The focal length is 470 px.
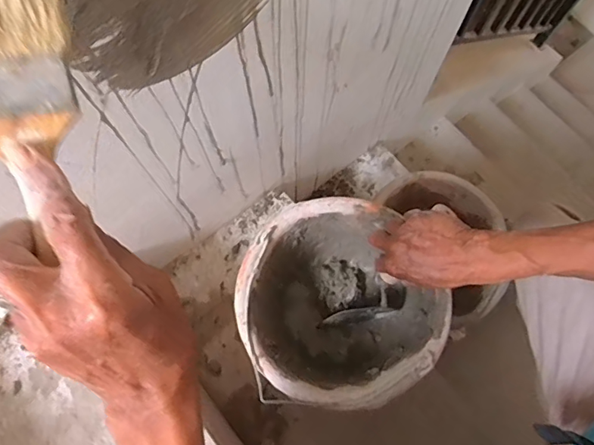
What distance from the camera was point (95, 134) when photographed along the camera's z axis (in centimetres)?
40.4

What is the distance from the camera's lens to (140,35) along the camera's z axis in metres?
0.346

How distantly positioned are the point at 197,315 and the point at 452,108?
97.0cm

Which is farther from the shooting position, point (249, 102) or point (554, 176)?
point (554, 176)

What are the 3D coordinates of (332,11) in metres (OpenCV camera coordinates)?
(0.036, -0.213, 0.477)

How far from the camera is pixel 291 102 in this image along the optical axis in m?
0.582

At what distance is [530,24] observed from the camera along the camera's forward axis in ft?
4.611

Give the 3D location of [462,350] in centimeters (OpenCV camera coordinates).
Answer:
(25.9, 20.1, 73.7)

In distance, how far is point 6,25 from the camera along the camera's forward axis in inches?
9.06

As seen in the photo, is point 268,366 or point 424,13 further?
point 424,13

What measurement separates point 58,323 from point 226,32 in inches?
11.02

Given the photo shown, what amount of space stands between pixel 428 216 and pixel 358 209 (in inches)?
4.21

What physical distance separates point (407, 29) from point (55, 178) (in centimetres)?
54.3

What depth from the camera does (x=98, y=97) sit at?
370mm

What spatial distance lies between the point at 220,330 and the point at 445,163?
721mm

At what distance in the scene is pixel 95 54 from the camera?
335 millimetres

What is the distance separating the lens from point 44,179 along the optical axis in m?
0.233

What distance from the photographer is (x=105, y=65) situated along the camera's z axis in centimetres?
34.9

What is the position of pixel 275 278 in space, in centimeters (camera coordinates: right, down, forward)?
(-2.8, 7.3, 62.5)

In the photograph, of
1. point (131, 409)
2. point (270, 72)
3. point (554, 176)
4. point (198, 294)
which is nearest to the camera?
point (131, 409)

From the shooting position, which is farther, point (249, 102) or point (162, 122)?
point (249, 102)

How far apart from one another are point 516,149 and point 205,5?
1.257 m

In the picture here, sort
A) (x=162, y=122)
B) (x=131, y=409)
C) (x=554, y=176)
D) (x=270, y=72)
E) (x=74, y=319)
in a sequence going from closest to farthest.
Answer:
1. (x=74, y=319)
2. (x=131, y=409)
3. (x=162, y=122)
4. (x=270, y=72)
5. (x=554, y=176)
